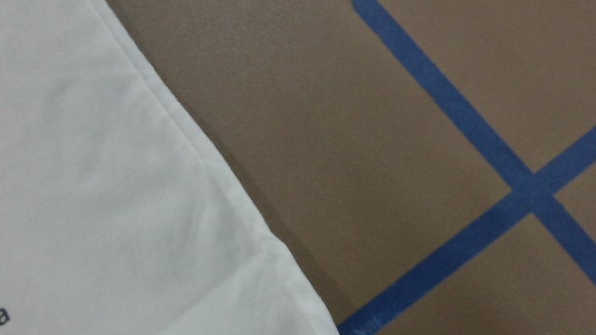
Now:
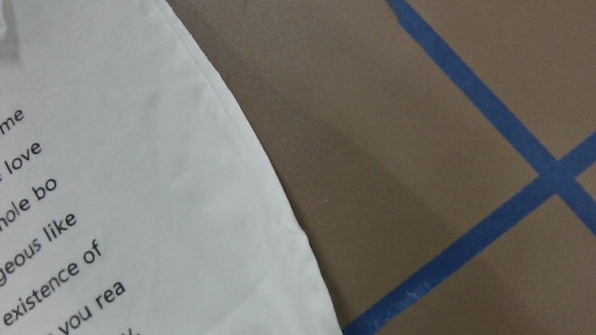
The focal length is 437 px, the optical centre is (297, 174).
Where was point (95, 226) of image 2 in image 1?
out of view
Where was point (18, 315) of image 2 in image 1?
out of view
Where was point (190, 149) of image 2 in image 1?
[101, 148]
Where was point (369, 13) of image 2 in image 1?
out of view
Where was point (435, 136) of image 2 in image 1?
[392, 141]
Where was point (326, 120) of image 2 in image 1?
[265, 118]
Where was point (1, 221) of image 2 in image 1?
out of view
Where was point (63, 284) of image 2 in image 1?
out of view
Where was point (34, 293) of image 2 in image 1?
out of view
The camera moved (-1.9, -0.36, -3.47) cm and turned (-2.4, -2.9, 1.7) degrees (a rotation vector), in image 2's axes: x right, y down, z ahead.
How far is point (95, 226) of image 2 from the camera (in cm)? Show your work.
Match in image 1: out of view, so can't triangulate
Depth ≈ 22.5 cm
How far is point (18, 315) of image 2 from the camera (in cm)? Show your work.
Match in image 1: out of view, so can't triangulate
Depth ≈ 22.6 cm
